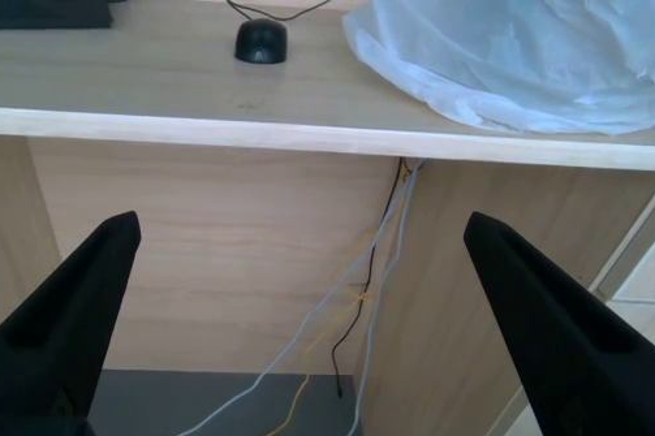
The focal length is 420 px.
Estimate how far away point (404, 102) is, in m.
0.335
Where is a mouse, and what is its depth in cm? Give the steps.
Position in the image: (262, 33)
Opposite edges: (236, 40), (287, 40)
Span in pixels = 287 − 236 = 51 px
Actual span ≈ 5.0 cm
Depth = focal length × actual span / span in pixels = 420 × 5.0 / 51 = 41.2 cm
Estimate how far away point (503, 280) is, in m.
0.111
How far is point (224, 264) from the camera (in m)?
0.991
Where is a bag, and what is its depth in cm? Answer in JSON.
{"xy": [539, 65], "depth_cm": 27.2}
